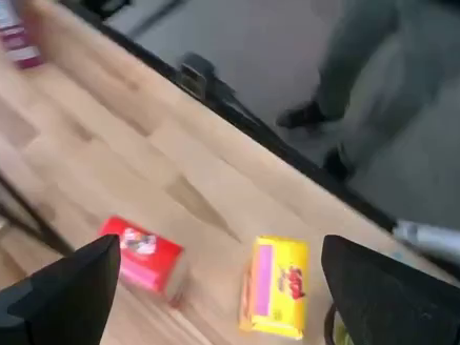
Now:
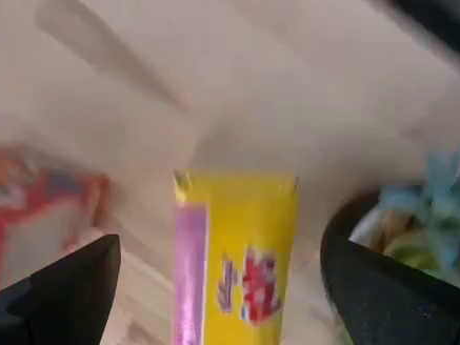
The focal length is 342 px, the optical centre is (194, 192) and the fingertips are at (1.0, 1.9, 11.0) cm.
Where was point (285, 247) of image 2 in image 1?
[306, 269]
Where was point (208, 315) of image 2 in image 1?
[273, 292]
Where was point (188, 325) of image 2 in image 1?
[261, 299]
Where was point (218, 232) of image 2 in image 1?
[277, 256]
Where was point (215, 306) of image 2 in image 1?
[276, 289]
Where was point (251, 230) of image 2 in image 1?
[291, 256]
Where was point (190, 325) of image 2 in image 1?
[262, 299]
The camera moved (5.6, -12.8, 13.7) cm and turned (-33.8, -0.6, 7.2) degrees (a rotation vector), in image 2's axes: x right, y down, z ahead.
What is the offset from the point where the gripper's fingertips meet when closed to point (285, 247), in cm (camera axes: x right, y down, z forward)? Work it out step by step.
Same point in image 1: (306, 269)
Lens distortion: small
With the camera's turn undone = (306, 269) rotated by (33.8, 0.6, -7.2) degrees = (313, 44)
Shift in y = 44 - 247 = -203 px
Pixels from centre = 44 - 192 = -148 px
Depth = (focal length * move down - pixels from centre * move ahead) / shift = (342 * (-12.8) - (-148) * 13.7) / (-203) = (-4377.6 - (-2027.6)) / (-203) = -2350 / (-203) = 11.6 cm
Right of the camera = (x - centre x) * depth / focal length = (285 - 194) * 11.6 / 342 = 3.1 cm
Down from the camera = (y - centre y) * depth / focal length = (247 - 192) * 11.6 / 342 = 1.9 cm
Offset = (right, down, depth) - fingertips = (3.1, 1.9, 11.6) - (1.0, 1.9, 11.0) = (2.1, 0.0, 0.6) cm
If I closed now, would that point be between the fingertips? maybe
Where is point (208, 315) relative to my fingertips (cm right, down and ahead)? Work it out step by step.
Same point in image 1: (273, 292)
Lens distortion: small
With the camera's turn undone = (273, 292) rotated by (33.8, 0.6, -7.2) degrees = (277, 73)
Shift in y = 73 - 315 = -242 px
Pixels from centre = 73 - 192 = -119 px
Depth = (focal length * move down - pixels from centre * move ahead) / shift = (342 * (-12.8) - (-119) * 13.7) / (-242) = (-4377.6 - (-1630.3)) / (-242) = -2747.3 / (-242) = 11.4 cm
Right of the camera = (x - centre x) * depth / focal length = (208 - 194) * 11.4 / 342 = 0.5 cm
Down from the camera = (y - centre y) * depth / focal length = (315 - 192) * 11.4 / 342 = 4.1 cm
Offset = (right, down, depth) - fingertips = (0.5, 4.1, 11.4) - (1.0, 1.9, 11.0) = (-0.5, 2.2, 0.4) cm
If I closed now, would that point be between the fingertips? no
